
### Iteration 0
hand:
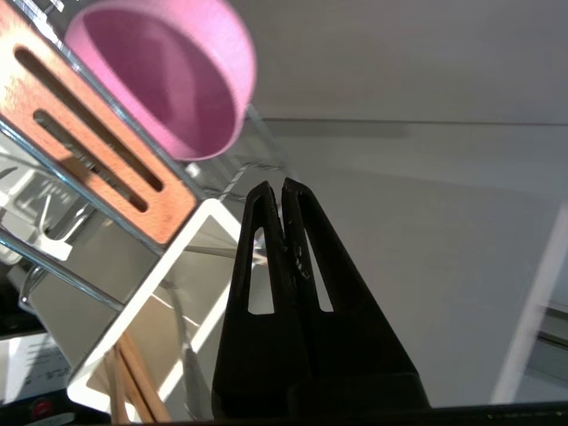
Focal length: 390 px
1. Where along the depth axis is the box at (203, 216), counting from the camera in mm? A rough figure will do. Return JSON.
{"answer_mm": 262}
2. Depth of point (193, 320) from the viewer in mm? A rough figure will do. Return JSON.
{"answer_mm": 293}
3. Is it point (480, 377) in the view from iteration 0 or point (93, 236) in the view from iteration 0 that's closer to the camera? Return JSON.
{"answer": "point (480, 377) in the view from iteration 0"}

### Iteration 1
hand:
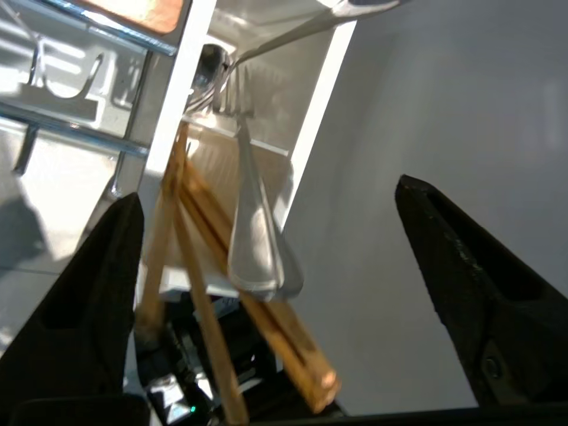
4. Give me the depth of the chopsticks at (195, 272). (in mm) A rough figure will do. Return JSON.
{"answer_mm": 172}
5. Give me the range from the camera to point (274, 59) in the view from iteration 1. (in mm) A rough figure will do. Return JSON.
{"answer_mm": 221}

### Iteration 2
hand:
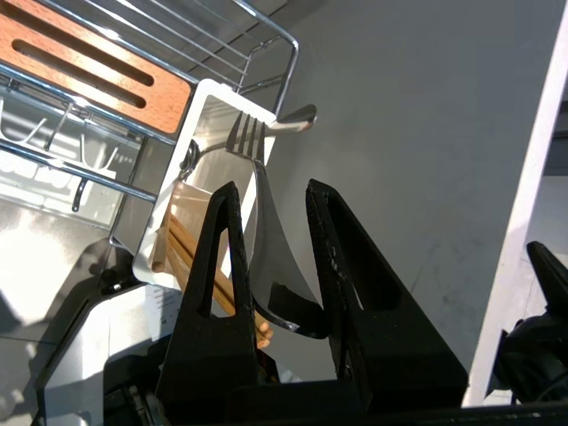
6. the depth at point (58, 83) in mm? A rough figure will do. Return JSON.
{"answer_mm": 241}
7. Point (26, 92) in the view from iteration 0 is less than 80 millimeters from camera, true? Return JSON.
{"answer": false}
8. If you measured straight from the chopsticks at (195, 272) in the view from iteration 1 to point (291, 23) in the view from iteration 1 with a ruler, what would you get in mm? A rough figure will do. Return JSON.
{"answer_mm": 138}
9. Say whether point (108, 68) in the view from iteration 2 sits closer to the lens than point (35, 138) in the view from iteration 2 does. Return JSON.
{"answer": true}
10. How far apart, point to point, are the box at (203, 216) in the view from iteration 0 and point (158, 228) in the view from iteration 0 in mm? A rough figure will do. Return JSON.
{"answer_mm": 32}
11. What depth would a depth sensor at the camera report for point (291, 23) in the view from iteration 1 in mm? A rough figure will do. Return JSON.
{"answer_mm": 204}
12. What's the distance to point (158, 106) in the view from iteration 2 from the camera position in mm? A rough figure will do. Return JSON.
{"answer_mm": 275}
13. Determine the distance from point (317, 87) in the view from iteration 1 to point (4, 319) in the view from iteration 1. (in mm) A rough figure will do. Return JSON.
{"answer_mm": 777}
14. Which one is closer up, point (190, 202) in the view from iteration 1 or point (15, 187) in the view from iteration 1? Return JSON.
{"answer": "point (190, 202) in the view from iteration 1"}
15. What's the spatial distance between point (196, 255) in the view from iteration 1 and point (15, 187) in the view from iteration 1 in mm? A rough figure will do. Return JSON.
{"answer_mm": 618}
